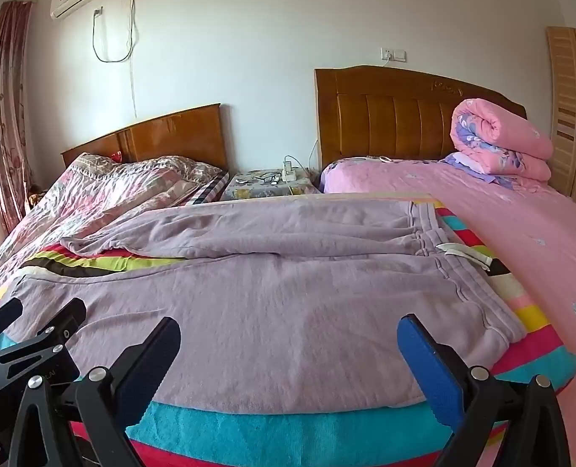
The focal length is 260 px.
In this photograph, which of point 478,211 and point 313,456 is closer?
point 313,456

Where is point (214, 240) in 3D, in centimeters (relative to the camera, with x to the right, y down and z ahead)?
(-12.6, 1.1, 43.5)

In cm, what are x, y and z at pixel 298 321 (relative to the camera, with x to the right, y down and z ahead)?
(1.2, 10.5, 29.7)

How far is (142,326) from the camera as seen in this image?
0.304 m

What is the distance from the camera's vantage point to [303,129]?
1.575m

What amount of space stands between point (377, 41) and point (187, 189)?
150.2cm

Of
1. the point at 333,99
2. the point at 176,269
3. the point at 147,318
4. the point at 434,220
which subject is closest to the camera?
the point at 147,318

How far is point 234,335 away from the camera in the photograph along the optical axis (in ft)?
0.939

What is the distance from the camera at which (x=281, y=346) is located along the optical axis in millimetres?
267

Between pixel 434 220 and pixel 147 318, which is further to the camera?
pixel 434 220

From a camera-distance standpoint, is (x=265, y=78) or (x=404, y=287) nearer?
(x=404, y=287)

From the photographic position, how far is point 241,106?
4.951 feet

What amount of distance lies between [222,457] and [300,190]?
1272mm

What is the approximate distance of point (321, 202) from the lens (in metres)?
0.572

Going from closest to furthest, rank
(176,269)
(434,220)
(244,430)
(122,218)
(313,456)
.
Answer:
(313,456)
(244,430)
(176,269)
(434,220)
(122,218)

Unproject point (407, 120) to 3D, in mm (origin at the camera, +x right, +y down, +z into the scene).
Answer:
(721, -698, 1363)

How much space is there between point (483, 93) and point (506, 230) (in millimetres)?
1369

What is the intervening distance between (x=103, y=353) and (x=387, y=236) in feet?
1.600

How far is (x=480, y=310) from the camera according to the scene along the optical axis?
0.827ft

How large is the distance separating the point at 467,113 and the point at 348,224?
51.96 inches

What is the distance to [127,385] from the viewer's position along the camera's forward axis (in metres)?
0.059

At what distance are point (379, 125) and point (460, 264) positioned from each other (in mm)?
1291

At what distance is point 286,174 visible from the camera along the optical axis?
4.797ft
